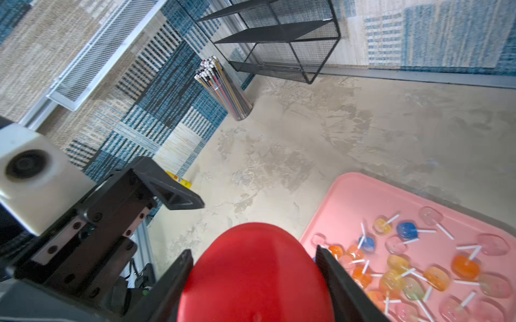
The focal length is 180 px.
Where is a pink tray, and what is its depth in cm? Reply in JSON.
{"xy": [361, 198], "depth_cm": 31.2}
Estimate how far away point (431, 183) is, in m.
0.272
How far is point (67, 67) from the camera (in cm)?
44.4
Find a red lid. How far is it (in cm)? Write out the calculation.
Location: (255, 278)
Edge pixels: (190, 272), (320, 272)
Size in pixels = 320 - 190 = 130 px
Physical size ≈ 5.7 cm
Depth = focal length × physical size / size in pixels = 180 × 5.7 / 130 = 7.9 cm
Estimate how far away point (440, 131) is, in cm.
29.4
